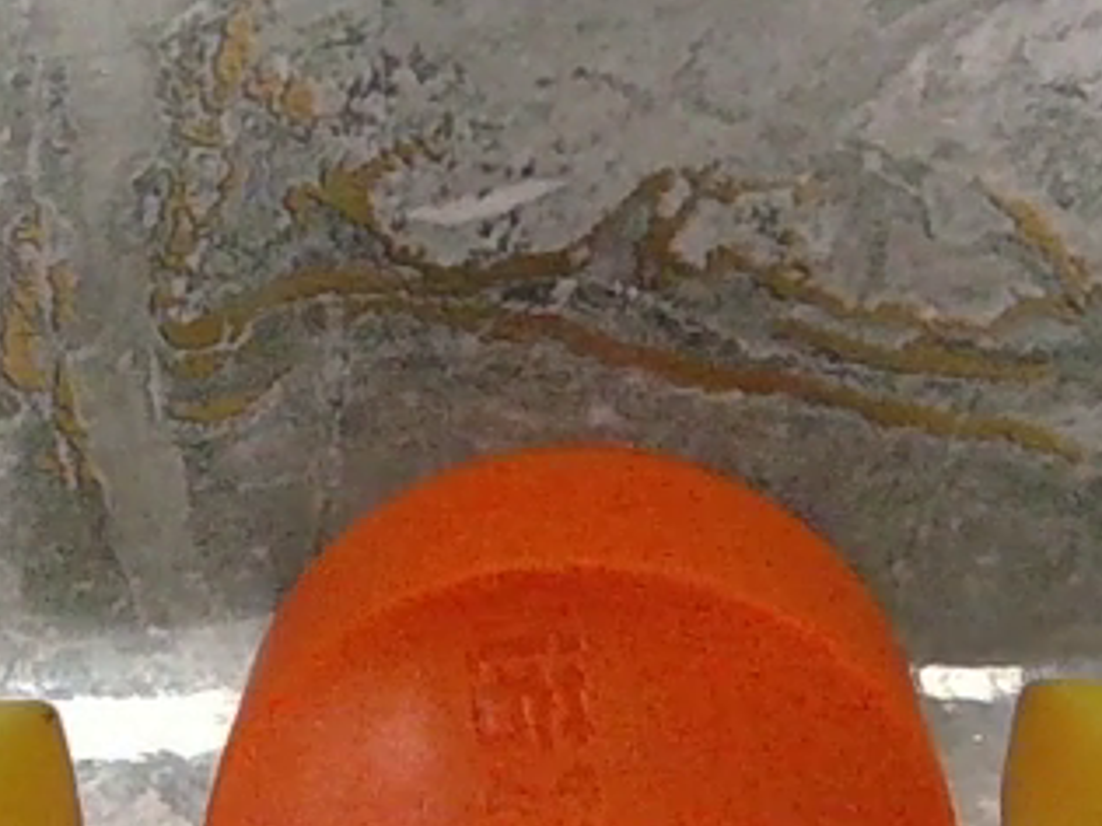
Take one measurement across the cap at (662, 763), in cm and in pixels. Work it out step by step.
Real size: about 4.5 cm
Edge pixels: (222, 763), (939, 763)
Size in pixels = 939 - 222 = 717 px
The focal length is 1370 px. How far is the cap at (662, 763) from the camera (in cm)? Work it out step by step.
Distance from the camera = focal length * real size / size in pixels = 1370 * 4.5 / 717 = 8.6 cm
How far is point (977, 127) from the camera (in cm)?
9.4
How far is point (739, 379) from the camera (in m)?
0.099
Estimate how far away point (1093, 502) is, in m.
0.100
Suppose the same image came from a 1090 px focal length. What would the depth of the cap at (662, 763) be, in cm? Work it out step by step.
Distance from the camera = focal length * real size / size in pixels = 1090 * 4.5 / 717 = 6.8 cm
